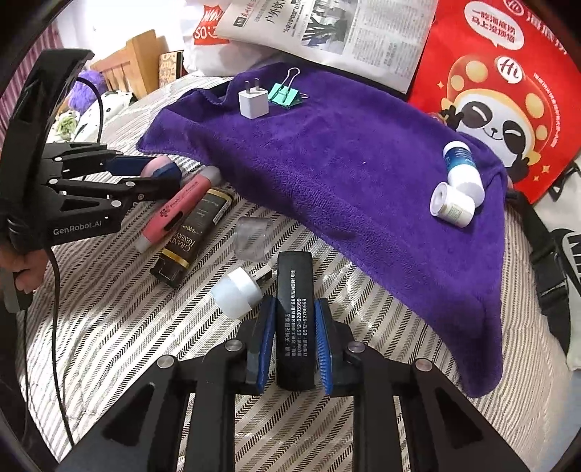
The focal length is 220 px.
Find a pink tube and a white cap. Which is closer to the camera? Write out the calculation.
Pink tube: pixel (186, 199), depth: about 14.7 cm
White cap: pixel (236, 294), depth: about 11.0 cm
Depths: 11.0 < 14.7
Answer: white cap
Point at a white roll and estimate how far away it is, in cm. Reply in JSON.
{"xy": [450, 205], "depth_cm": 13.7}
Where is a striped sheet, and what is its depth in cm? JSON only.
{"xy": [120, 320], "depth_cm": 11.0}
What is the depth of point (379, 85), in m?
0.214
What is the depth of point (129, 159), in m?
0.142
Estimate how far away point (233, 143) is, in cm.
14.0
